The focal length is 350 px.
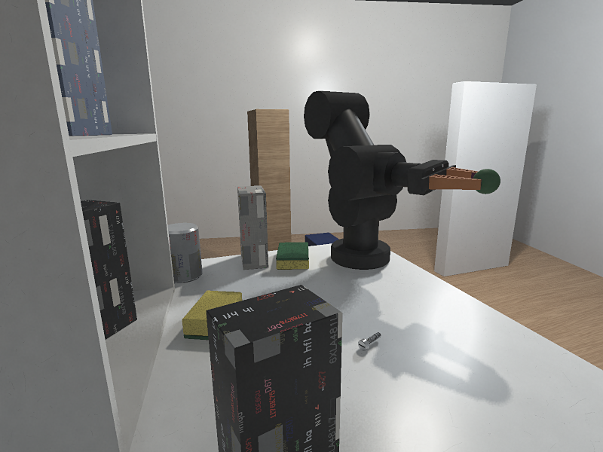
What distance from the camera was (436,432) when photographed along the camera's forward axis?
0.36 metres

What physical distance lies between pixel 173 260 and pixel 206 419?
38.3 cm

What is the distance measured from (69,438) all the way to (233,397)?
16.2cm

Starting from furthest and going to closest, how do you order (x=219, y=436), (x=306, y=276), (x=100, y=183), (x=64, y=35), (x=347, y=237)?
(x=347, y=237)
(x=306, y=276)
(x=100, y=183)
(x=64, y=35)
(x=219, y=436)

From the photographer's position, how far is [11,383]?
0.28 m

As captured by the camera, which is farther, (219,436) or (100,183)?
(100,183)

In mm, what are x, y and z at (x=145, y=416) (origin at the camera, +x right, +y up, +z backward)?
(-170, -208, -388)

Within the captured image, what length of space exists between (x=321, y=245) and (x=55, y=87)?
0.75 m

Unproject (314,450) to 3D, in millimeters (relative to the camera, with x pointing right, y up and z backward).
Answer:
(12, -197, -311)

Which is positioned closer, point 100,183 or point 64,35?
point 64,35

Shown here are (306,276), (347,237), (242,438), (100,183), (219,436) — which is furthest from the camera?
(347,237)

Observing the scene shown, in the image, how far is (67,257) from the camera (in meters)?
0.27

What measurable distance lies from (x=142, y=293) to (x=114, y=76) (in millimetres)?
373

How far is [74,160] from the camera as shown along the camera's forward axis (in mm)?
585

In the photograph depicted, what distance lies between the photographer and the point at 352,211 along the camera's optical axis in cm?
75.5

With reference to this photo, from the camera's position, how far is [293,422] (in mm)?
289

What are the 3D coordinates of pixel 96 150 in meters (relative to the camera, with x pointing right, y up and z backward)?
(-0.180, 0.066, -0.310)

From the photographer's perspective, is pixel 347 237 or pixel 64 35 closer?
pixel 64 35

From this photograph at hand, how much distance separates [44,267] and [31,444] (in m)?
0.16

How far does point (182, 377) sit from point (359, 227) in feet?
1.56

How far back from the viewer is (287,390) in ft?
0.91

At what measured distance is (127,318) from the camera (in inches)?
21.32

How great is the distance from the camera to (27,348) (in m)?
0.28
